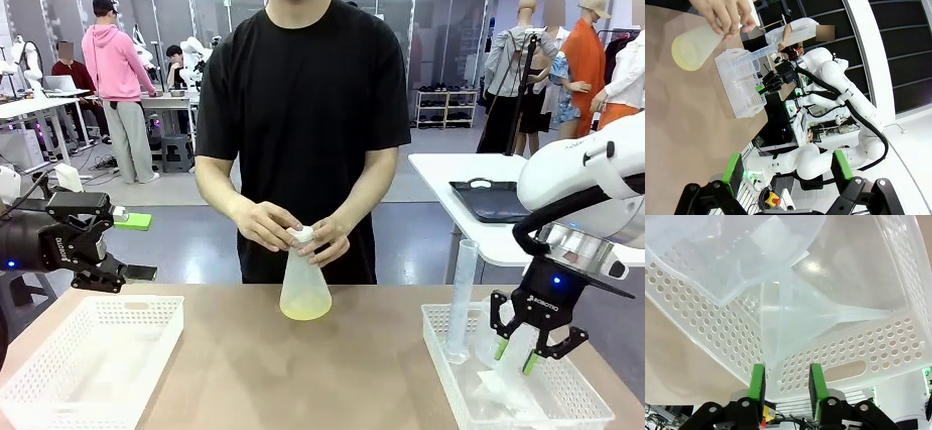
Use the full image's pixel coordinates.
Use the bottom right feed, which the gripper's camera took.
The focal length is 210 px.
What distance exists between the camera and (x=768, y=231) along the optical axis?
18.6 cm

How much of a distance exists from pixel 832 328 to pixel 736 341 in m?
0.123

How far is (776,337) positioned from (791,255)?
11.4cm

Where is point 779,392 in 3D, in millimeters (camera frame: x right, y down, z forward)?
(-11, 89, 252)

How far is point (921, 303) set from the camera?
15.7 cm

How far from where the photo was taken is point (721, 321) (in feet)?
0.741

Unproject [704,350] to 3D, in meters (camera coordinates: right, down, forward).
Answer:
(-0.087, 0.029, 0.201)

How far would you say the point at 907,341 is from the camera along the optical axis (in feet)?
0.633

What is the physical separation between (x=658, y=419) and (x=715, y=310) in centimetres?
197.9

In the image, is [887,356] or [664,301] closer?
[664,301]

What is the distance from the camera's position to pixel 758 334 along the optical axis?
0.271 m

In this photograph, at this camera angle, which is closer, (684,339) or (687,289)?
(687,289)

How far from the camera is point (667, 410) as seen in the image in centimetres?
153.3

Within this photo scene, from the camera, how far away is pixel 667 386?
1.675ft

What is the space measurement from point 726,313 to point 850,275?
145mm

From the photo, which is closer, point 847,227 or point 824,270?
point 847,227

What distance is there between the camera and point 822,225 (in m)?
0.174

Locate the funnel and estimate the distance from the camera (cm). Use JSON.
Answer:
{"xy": [803, 317], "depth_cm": 24.9}
